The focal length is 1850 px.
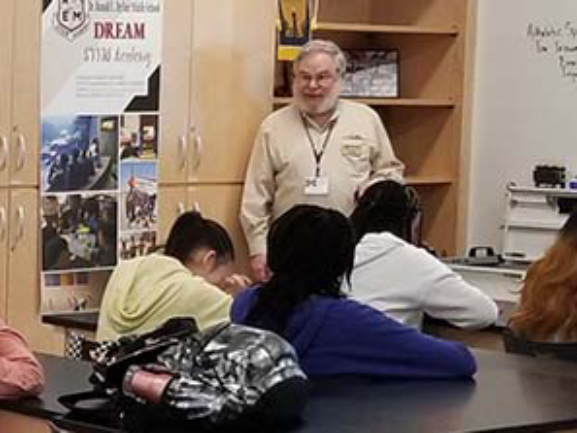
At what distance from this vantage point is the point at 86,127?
6910 mm

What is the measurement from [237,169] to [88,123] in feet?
2.38

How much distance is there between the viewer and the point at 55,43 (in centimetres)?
679

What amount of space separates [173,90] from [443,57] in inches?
57.4

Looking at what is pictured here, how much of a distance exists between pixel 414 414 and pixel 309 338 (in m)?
0.45

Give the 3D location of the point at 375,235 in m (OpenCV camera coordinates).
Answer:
(0.24, 0.05, 5.08)

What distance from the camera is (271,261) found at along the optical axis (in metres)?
4.01

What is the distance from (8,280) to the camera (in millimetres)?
6738

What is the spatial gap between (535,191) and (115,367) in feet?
14.3

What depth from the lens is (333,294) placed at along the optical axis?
4.05 meters

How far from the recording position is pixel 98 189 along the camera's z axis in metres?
6.97

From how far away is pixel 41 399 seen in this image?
3892mm

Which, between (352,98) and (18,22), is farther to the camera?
(352,98)

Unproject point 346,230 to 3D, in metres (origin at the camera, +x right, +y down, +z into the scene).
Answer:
(0.13, 0.03, 3.97)

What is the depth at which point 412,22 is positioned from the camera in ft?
26.9

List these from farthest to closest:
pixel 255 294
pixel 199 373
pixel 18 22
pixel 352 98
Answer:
pixel 352 98 > pixel 18 22 > pixel 255 294 > pixel 199 373

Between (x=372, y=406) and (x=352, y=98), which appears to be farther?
(x=352, y=98)

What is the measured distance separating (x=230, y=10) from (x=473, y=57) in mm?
1264

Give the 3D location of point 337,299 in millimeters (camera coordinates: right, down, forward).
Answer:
(106, 183, 4037)

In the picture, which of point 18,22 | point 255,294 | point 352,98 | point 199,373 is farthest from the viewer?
point 352,98

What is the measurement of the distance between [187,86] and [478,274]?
1.39 m

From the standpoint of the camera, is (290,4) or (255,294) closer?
(255,294)

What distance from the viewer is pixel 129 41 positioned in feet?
22.9
